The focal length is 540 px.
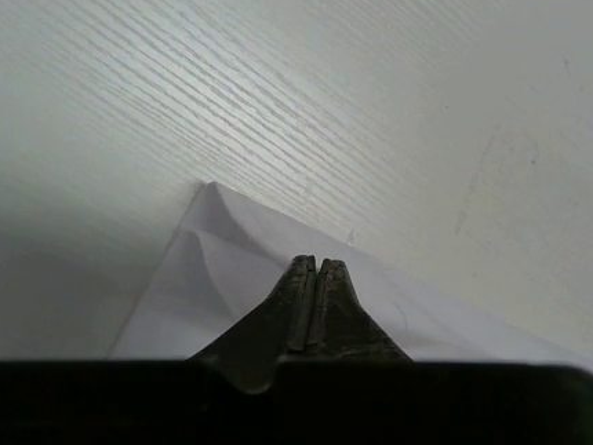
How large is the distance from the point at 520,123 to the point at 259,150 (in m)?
0.15

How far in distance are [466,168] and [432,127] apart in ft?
0.10

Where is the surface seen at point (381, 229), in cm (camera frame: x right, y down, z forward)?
(4.3, 0.3, 27.0)

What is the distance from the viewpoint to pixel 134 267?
234mm

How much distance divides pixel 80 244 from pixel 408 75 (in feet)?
0.56

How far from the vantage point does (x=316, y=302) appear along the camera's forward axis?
0.355ft

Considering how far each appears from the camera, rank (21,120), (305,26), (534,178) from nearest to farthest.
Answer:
(21,120)
(305,26)
(534,178)

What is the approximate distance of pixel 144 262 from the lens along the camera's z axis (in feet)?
0.77

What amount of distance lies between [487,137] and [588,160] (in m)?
0.08

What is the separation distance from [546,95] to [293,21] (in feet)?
0.50

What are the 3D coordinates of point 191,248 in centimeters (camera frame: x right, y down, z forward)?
(-4.5, 1.1, 24.1)

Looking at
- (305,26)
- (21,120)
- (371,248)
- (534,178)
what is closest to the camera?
(21,120)

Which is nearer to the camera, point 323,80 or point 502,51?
point 323,80

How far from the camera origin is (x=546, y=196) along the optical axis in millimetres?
303

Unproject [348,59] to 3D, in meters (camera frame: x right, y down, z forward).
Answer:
(0.025, -0.077, 0.253)

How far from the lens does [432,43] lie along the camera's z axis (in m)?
0.27

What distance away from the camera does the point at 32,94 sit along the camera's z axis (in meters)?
0.21

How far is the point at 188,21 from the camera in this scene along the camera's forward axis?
0.23 meters

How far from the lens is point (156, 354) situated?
24.2cm

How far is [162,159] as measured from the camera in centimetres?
23.2

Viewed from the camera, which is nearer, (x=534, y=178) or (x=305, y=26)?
(x=305, y=26)

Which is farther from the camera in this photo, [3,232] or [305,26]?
[305,26]

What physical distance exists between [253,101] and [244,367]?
18.0cm
